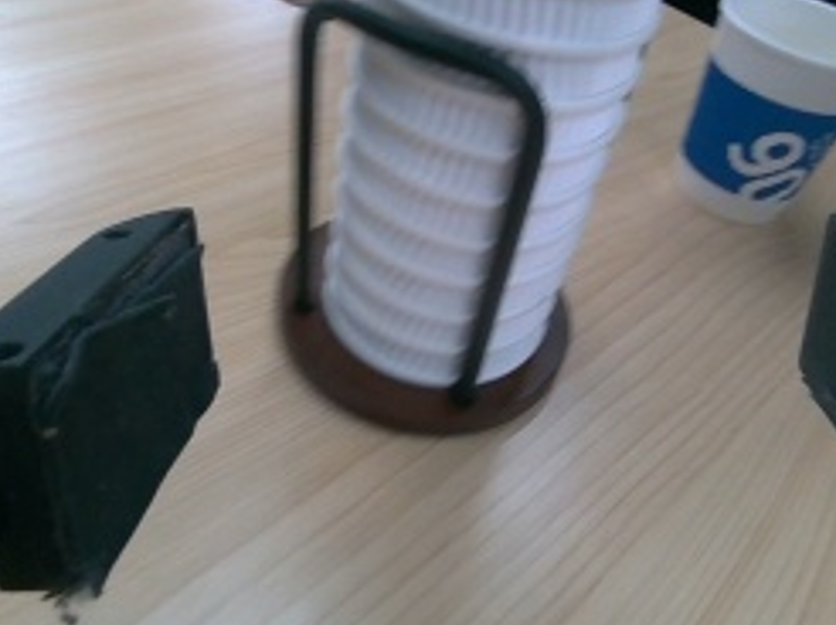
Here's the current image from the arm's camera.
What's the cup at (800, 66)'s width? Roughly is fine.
Approximately 0.06 m.
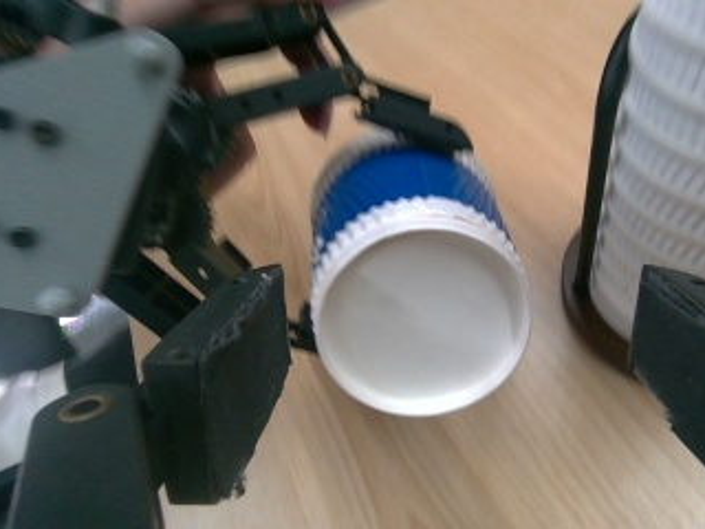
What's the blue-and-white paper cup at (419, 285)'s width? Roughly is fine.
Approximately 0.06 m.
